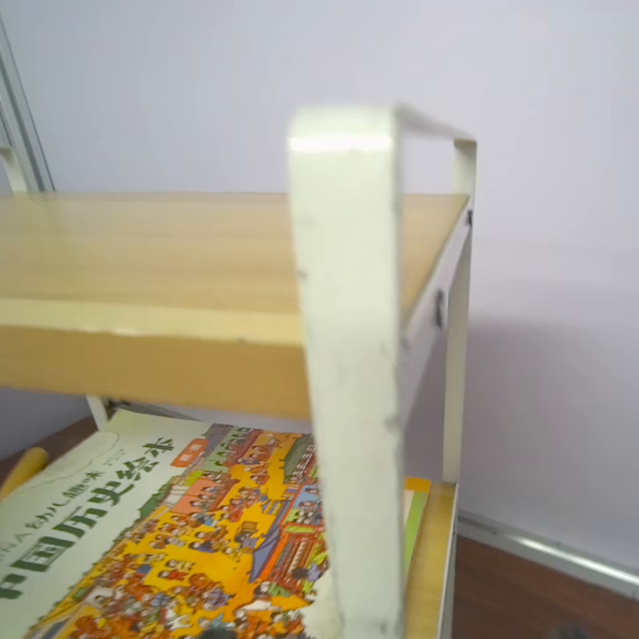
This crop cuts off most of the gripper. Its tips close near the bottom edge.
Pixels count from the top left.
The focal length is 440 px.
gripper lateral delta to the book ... left: 12 cm
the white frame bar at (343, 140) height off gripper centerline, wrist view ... up: 9 cm
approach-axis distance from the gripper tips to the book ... 13 cm
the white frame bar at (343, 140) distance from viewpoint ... 5 cm
